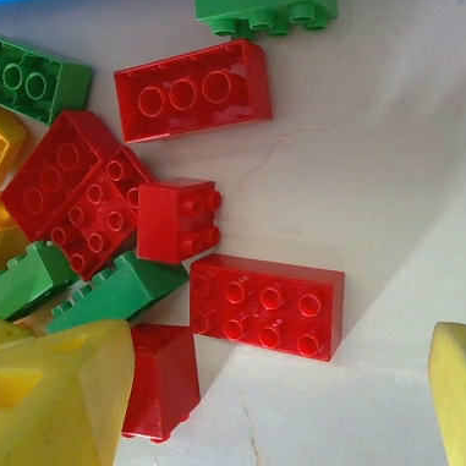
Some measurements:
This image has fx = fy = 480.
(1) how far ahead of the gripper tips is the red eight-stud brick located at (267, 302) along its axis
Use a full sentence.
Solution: The forward distance from the fingertips along the gripper's pointing direction to the red eight-stud brick located at (267, 302) is 79 mm.
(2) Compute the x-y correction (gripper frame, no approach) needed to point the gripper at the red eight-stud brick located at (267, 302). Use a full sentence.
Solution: The alignment correction needed for the red eight-stud brick located at (267, 302) in gripper coordinates is 5 mm left and 60 mm down.
